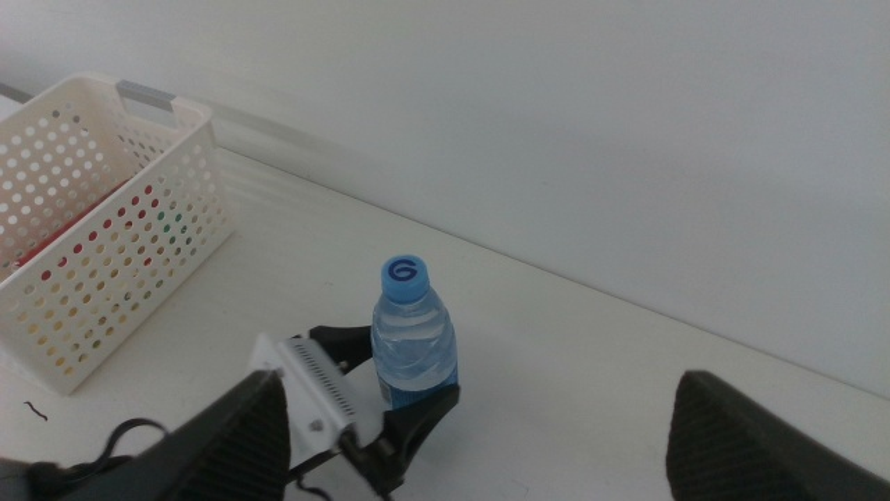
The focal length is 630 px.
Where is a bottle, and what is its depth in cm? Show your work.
Location: (412, 329)
Edge pixels: (371, 338), (449, 319)
Span in the image = sqrt((449 - 371)**2 + (338 - 319)**2) = 80 px
Physical span ~ 5.7 cm
Distance = focal length * physical span / span in the image = 630 * 5.7 / 80 = 44.9 cm
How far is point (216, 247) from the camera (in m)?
0.66
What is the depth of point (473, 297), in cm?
62.2
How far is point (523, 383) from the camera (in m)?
0.55
